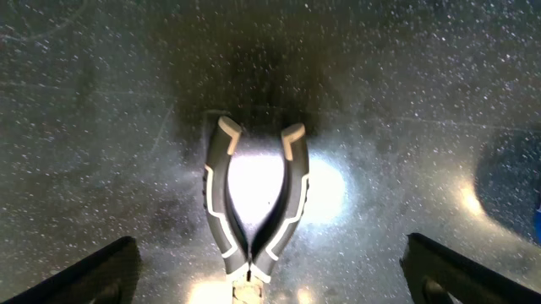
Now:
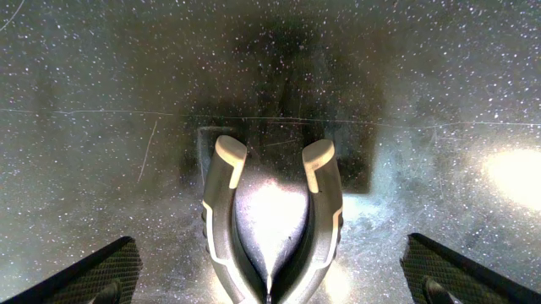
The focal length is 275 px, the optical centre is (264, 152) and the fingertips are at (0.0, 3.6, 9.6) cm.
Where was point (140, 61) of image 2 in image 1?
[166, 57]
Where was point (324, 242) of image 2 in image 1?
[295, 200]
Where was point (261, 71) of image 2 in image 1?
[255, 71]
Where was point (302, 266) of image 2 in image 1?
[278, 221]
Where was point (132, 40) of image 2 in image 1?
[161, 42]
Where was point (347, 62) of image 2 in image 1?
[315, 70]
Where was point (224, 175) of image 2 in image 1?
[224, 143]
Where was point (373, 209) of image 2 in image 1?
[332, 180]
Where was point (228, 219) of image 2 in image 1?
[224, 179]
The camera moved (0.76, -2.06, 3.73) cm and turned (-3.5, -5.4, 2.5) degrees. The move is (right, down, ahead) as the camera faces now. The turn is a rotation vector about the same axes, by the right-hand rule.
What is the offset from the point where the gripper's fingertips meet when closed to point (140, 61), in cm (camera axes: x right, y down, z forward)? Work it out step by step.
Match in image 1: (166, 57)
Lens distortion: small
With the camera's turn undone = (166, 57) rotated by (3.5, 5.4, -2.5) degrees = (188, 45)
Shift in x = 188 − 140 = 48 px
Pixels from centre = 188 − 264 = -76 px
Depth = (focal length × move right − pixels from centre × move ahead) / shift = (275 × 0.76 − (-76) × 3.73) / 48 = (209 − (-283.48)) / 48 = 492.48 / 48 = 10.3 cm
Right of the camera = (x − centre x) × depth / focal length = (140 − 264) × 10.3 / 275 = -4.6 cm
Down from the camera = (y − centre y) × depth / focal length = (61 − 152) × 10.3 / 275 = -3.4 cm
Offset = (right, down, depth) − fingertips = (-4.6, -3.4, 10.3) − (0.0, 3.6, 9.6) = (-4.6, -7.0, 0.7) cm
Would the fingertips close on that exact spot? no
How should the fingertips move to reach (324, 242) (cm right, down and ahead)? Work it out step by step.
Match in image 1: (295, 200)
Lens distortion: small
With the camera's turn undone = (295, 200) rotated by (3.5, 5.4, -2.5) degrees = (323, 181)
Shift in y = 181 − 242 = -61 px
Pixels from centre = 181 − 152 = 29 px
Depth = (focal length × move down − pixels from centre × move ahead) / shift = (275 × (-2.06) − 29 × 3.73) / (-61) = (-566.5 − 108.17) / (-61) = -674.67 / (-61) = 11.1 cm
Right of the camera = (x − centre x) × depth / focal length = (324 − 264) × 11.1 / 275 = 2.4 cm
Down from the camera = (y − centre y) × depth / focal length = (242 − 152) × 11.1 / 275 = 3.6 cm
Offset = (right, down, depth) − fingertips = (2.4, 3.6, 11.1) − (0.0, 3.6, 9.6) = (2.4, 0.0, 1.5) cm
Would the fingertips close on that exact spot? maybe
